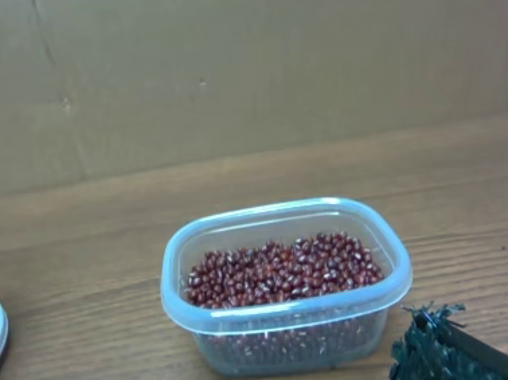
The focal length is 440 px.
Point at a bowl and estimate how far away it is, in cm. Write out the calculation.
Pixel: (308, 333)
Endpoints: (163, 304), (411, 271)
Size in the image = √((411 − 163)² + (304 − 271)²) = 250 px
True size ≈ 15.1 cm
Depth = focal length × true size ÷ size in the image = 440 × 15.1 ÷ 250 = 26.6 cm
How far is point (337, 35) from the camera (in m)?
0.577
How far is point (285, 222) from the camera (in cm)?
35.1
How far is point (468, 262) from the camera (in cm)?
35.6
